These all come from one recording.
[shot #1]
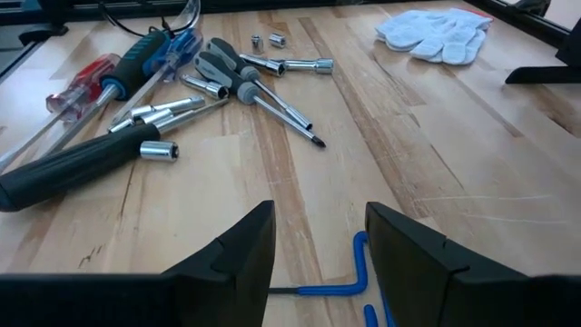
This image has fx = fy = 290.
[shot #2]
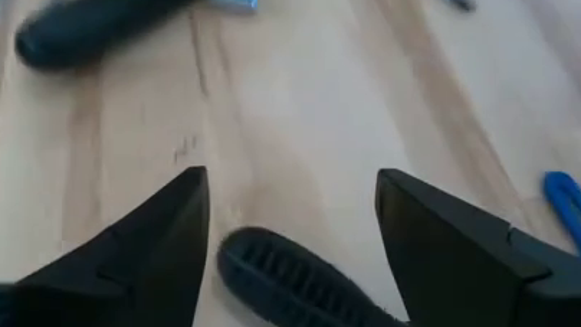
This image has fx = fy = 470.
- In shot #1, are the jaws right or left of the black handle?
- right
